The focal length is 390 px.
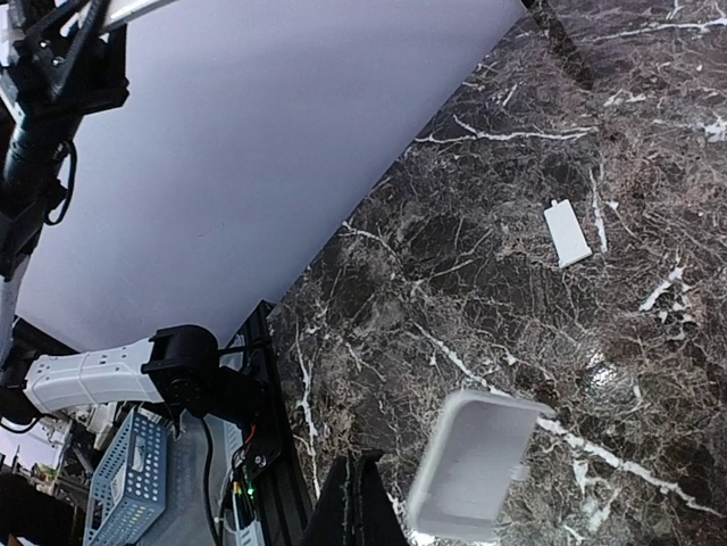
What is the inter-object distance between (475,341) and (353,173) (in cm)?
36.5

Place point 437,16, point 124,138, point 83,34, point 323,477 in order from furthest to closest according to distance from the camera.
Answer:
point 437,16 → point 124,138 → point 323,477 → point 83,34

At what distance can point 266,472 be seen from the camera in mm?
380

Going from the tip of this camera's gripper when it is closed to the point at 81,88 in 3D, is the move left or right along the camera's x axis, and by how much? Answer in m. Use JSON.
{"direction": "left", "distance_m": 0.184}

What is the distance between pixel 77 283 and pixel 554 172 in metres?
0.67

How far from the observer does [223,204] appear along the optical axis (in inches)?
21.45

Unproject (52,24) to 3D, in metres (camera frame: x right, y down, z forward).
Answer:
(-0.197, -0.163, 0.165)

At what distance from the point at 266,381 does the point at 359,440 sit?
0.19 meters

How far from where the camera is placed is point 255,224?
22.50 inches

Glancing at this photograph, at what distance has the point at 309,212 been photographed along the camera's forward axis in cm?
58.4

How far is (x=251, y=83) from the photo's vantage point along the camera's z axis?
0.48m

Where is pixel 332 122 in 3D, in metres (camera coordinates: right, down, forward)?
(-0.029, -0.218, 0.532)

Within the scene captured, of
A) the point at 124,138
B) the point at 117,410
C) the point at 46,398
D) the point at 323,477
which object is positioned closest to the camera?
the point at 323,477

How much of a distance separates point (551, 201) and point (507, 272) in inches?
2.84

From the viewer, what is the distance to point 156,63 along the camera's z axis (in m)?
0.43

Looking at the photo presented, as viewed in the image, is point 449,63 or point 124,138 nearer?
point 124,138

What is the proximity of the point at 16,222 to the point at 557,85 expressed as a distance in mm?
548

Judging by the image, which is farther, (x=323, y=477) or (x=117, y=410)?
(x=117, y=410)

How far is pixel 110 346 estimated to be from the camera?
1.919 feet

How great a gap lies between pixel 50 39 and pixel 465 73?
21.95 inches

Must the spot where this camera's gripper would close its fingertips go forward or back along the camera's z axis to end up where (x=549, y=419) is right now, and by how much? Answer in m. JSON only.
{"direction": "forward", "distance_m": 0.114}

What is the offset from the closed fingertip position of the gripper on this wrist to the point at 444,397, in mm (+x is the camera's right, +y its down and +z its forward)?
(69, 41, 184)

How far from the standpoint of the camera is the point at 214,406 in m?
0.40

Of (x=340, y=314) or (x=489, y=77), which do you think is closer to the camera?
(x=340, y=314)

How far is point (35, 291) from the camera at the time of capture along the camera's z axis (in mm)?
505

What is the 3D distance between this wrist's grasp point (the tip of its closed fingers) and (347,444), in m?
0.25

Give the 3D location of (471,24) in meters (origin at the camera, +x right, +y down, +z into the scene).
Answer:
(0.191, -0.398, 0.516)
